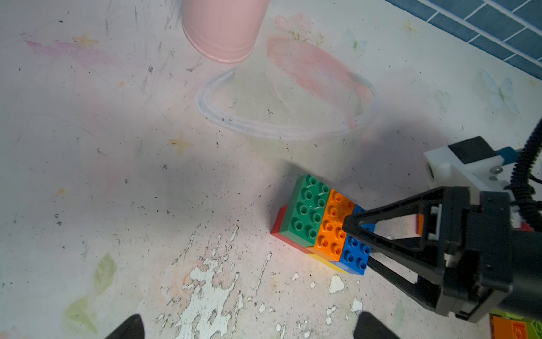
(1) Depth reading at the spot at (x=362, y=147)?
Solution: 32.8 centimetres
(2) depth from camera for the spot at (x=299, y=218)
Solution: 20.6 centimetres
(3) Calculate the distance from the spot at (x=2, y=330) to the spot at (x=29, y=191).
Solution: 10.2 centimetres
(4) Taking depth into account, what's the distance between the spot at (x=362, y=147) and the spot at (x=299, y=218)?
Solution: 17.4 centimetres
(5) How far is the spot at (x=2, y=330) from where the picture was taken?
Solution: 13.6 centimetres
